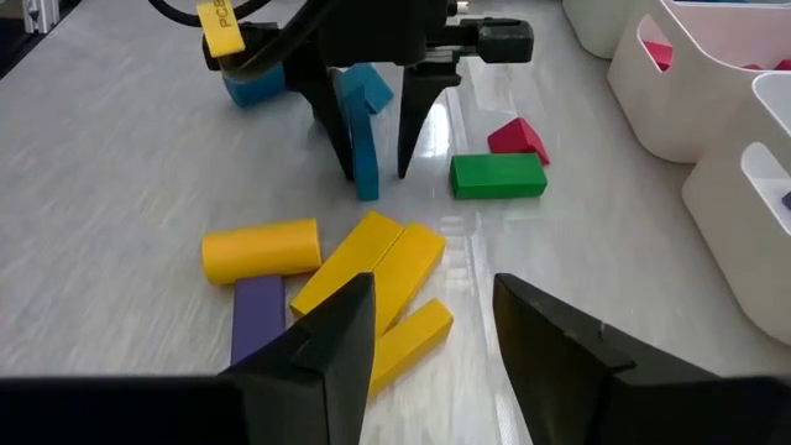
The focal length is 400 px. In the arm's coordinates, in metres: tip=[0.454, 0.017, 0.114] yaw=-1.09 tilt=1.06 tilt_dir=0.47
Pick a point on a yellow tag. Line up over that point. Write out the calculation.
Yellow tag: pixel (219, 26)
Where the gripper would land: (412, 405)
Offset right in the picture ~ -0.090 m
Offset up in the picture ~ 0.122 m
Picture right, in the arm's axes = (cos(yaw), sin(yaw)) = (cos(-1.09), sin(-1.09)) = (0.462, -0.887)
Picture up, in the arm's axes = (-sin(yaw), cos(yaw)) = (0.887, 0.462)
Move = offset right * picture right + offset up * picture up = -0.090 * (0.462, -0.887) + 0.122 * (0.887, 0.462) = (0.067, 0.136) m
New position = tip + move = (0.454, 0.017) + (0.067, 0.136) = (0.521, 0.153) m
Distance to move = sqrt(0.067**2 + 0.136**2) = 0.152 m
Lined up before moving (within 0.02 m)? 0.152 >= 0.02, so no
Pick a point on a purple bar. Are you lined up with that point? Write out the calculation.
Purple bar: pixel (257, 310)
Where the gripper would land: (412, 405)
Offset right in the picture ~ -0.080 m
Offset up in the picture ~ 0.041 m
Picture right, in the arm's axes = (cos(yaw), sin(yaw)) = (cos(-1.09), sin(-1.09)) = (0.462, -0.887)
Picture up, in the arm's axes = (-sin(yaw), cos(yaw)) = (0.887, 0.462)
Move = offset right * picture right + offset up * picture up = -0.080 * (0.462, -0.887) + 0.041 * (0.887, 0.462) = (-0.001, 0.090) m
New position = tip + move = (0.454, 0.017) + (-0.001, 0.090) = (0.453, 0.107) m
Distance to move = sqrt((-0.001)**2 + 0.090**2) = 0.090 m
Lined up (within 0.02 m)? 0.090 >= 0.02, so no
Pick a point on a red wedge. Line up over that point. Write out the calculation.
Red wedge: pixel (518, 134)
Where the gripper would land: (412, 405)
Offset right in the picture ~ 0.078 m
Offset up in the picture ~ 0.178 m
Picture right, in the arm's axes = (cos(yaw), sin(yaw)) = (cos(-1.09), sin(-1.09)) = (0.462, -0.887)
Picture up, in the arm's axes = (-sin(yaw), cos(yaw)) = (0.887, 0.462)
Move = offset right * picture right + offset up * picture up = 0.078 * (0.462, -0.887) + 0.178 * (0.887, 0.462) = (0.194, 0.013) m
New position = tip + move = (0.454, 0.017) + (0.194, 0.013) = (0.648, 0.030) m
Distance to move = sqrt(0.194**2 + 0.013**2) = 0.194 m
Lined up before moving (within 0.02 m)? 0.194 >= 0.02, so no
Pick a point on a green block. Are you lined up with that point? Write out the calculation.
Green block: pixel (497, 174)
Where the gripper would land: (412, 405)
Offset right in the picture ~ 0.059 m
Offset up in the picture ~ 0.141 m
Picture right, in the arm's axes = (cos(yaw), sin(yaw)) = (cos(-1.09), sin(-1.09)) = (0.462, -0.887)
Picture up, in the arm's axes = (-sin(yaw), cos(yaw)) = (0.887, 0.462)
Move = offset right * picture right + offset up * picture up = 0.059 * (0.462, -0.887) + 0.141 * (0.887, 0.462) = (0.152, 0.013) m
New position = tip + move = (0.454, 0.017) + (0.152, 0.013) = (0.606, 0.030) m
Distance to move = sqrt(0.152**2 + 0.013**2) = 0.153 m
Lined up (within 0.02 m)? 0.153 >= 0.02, so no
